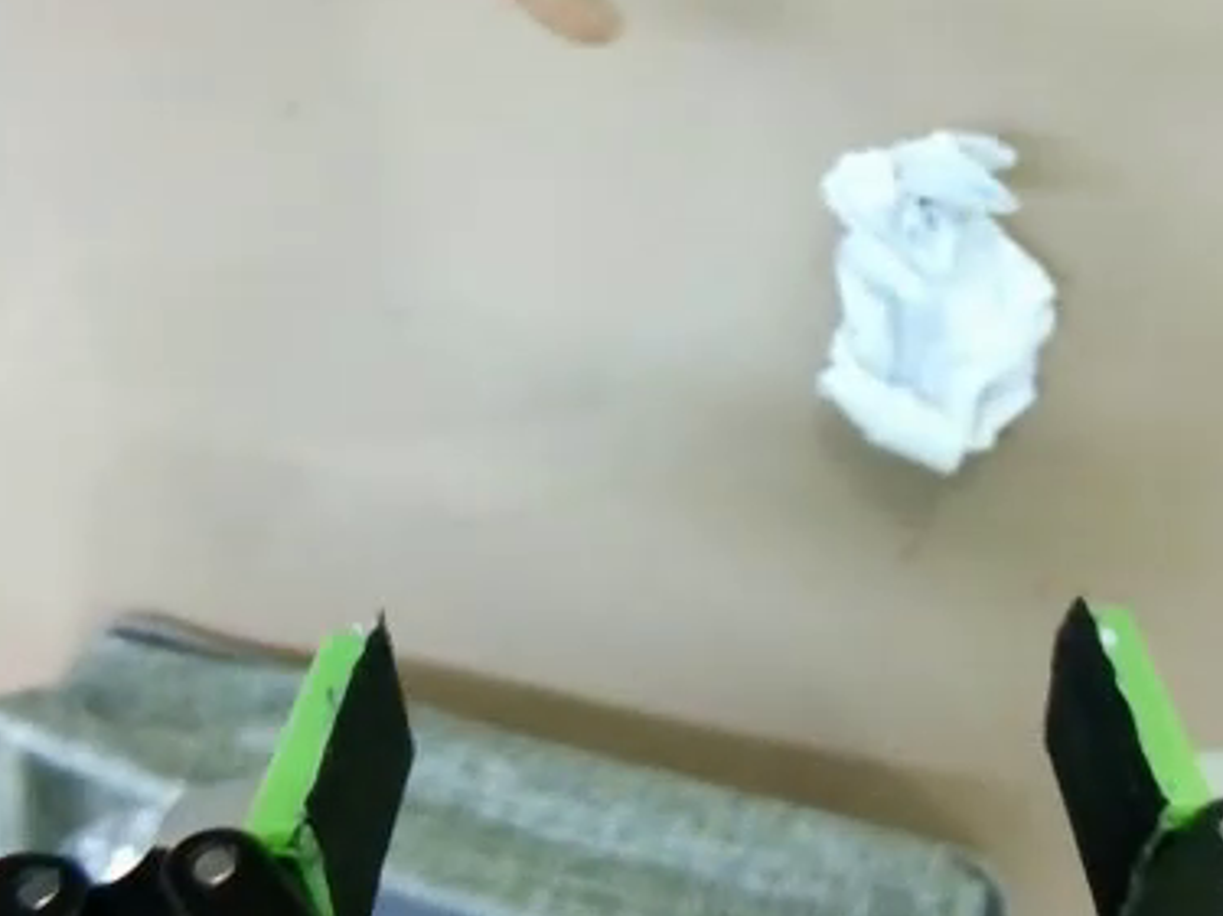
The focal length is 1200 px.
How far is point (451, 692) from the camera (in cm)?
31.2
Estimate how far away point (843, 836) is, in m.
0.258
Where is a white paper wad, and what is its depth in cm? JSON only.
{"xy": [934, 301], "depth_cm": 25.6}
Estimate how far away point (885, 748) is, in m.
0.284
